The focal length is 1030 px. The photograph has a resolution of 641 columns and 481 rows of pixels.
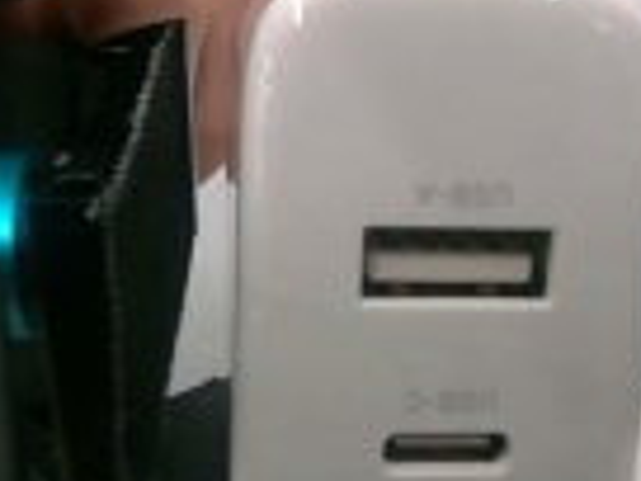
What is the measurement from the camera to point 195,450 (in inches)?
3.98

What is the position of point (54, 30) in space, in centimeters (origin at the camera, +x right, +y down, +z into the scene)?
(-4.1, -3.3, 15.7)

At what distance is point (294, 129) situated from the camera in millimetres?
70

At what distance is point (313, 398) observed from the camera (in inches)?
3.00

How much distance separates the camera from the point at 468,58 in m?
0.071

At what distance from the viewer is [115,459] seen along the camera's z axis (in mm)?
87

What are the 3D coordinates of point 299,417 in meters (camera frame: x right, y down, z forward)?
(-0.002, 0.013, 0.076)

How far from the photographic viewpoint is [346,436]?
0.077 metres

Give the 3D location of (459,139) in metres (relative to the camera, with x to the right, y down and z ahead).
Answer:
(0.010, -0.007, 0.072)

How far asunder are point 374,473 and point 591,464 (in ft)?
0.056

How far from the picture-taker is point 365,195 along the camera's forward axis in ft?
0.237

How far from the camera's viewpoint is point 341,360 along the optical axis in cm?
7.6

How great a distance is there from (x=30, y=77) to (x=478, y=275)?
0.101 metres

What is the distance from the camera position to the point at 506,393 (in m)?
0.078
